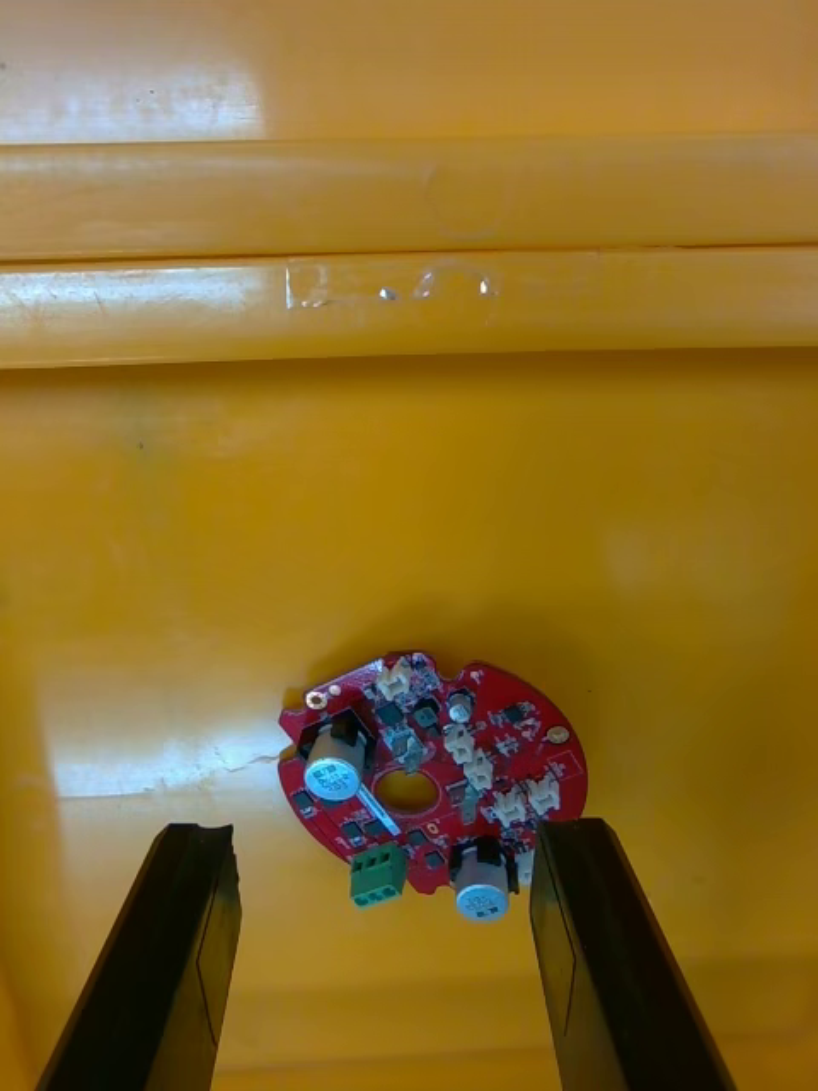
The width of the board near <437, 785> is 9 cm.
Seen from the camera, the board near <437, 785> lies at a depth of 20 cm.
